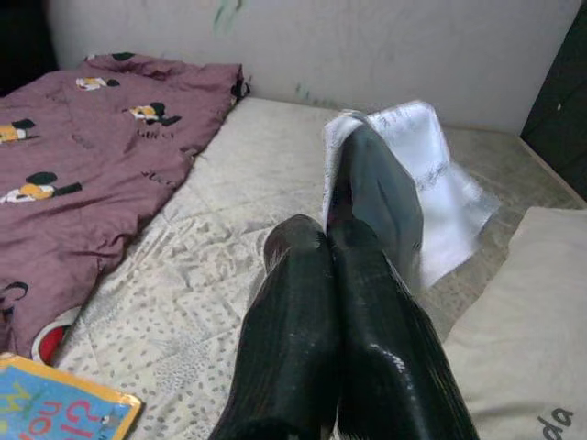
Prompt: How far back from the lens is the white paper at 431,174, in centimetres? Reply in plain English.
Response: Around 14.1 centimetres.

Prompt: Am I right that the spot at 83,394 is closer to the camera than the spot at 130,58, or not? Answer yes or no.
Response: yes

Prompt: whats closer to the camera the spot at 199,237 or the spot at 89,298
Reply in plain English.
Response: Pretty sure it's the spot at 89,298.

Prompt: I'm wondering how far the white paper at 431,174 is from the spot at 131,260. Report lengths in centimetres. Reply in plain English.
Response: 61.7 centimetres or so.

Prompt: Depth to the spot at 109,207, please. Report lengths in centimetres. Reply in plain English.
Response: Roughly 72.7 centimetres.

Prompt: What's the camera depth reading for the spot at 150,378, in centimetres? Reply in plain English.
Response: It's roughly 47.9 centimetres from the lens.

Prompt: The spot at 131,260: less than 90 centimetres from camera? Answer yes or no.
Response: yes

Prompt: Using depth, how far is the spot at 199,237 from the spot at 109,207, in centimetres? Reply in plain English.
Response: Around 19.0 centimetres, point to point.

